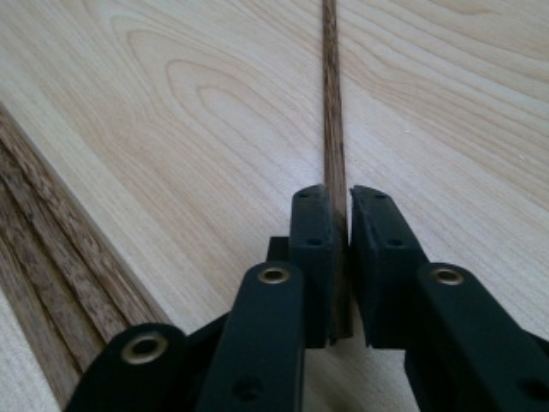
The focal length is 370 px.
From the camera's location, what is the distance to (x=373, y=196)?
93 millimetres

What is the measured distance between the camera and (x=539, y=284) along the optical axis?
99 mm

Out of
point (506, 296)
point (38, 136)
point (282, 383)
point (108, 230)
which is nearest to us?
point (282, 383)

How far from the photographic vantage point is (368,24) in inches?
6.49

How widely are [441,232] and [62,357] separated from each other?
0.11 m

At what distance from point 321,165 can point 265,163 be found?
0.063 feet

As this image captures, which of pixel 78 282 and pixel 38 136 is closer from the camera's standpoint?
pixel 78 282

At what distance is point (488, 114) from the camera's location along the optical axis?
133mm

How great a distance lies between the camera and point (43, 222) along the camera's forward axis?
4.79 inches

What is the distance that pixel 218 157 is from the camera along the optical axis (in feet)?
0.43

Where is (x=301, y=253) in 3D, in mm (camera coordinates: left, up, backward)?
(-6, -10, -76)

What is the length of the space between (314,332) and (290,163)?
0.204 feet

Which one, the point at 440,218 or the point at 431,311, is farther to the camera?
the point at 440,218

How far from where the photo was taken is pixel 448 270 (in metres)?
0.07

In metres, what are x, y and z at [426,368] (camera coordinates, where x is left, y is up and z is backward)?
(-0.028, -0.030, -0.066)

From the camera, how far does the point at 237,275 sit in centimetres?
10.8

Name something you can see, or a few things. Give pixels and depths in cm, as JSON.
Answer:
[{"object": "dark wooden chopstick", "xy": [330, 103], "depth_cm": 14.1}]
